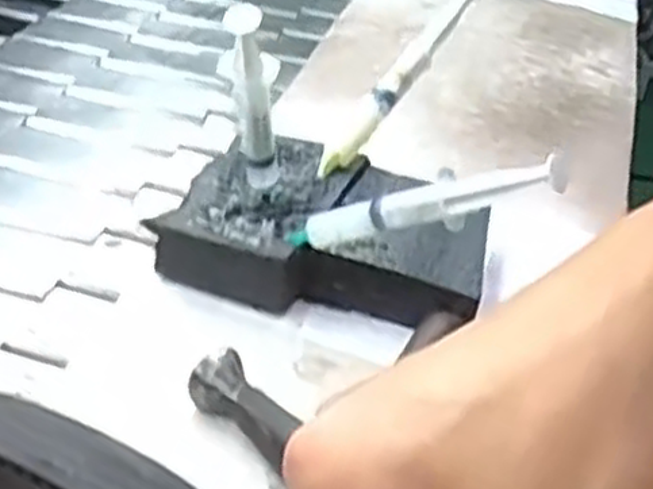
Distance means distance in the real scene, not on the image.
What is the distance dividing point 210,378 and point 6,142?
1.282ft

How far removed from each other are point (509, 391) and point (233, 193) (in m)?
0.313

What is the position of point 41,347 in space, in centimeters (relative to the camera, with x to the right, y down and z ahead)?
(-16.0, 5.8, 52.6)

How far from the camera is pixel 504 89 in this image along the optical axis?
2.394ft

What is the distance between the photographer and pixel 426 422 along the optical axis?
0.746 ft

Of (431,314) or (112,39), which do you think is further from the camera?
(112,39)

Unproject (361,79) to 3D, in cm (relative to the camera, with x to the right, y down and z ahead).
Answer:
(2.6, -12.3, 71.2)

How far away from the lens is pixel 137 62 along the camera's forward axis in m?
0.855

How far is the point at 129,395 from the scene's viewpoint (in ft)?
1.553

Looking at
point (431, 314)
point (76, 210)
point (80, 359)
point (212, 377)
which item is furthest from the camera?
point (76, 210)

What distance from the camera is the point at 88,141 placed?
2.403 feet

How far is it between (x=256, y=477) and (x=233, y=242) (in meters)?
0.129

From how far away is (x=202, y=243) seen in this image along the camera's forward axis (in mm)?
477

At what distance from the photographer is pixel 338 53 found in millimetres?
772

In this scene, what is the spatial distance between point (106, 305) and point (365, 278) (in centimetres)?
17.3

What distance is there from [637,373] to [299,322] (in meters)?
0.274

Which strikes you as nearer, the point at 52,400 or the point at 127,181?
the point at 52,400

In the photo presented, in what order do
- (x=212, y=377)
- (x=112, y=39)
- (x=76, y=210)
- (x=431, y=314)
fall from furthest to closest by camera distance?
(x=112, y=39) → (x=76, y=210) → (x=431, y=314) → (x=212, y=377)

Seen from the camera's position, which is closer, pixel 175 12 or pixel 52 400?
pixel 52 400

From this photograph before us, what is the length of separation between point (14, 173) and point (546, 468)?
21.93 inches

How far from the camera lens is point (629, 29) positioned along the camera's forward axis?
89.3 centimetres

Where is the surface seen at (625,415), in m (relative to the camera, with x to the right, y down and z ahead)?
(0.069, 0.039, 0.220)

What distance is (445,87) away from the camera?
0.712 metres
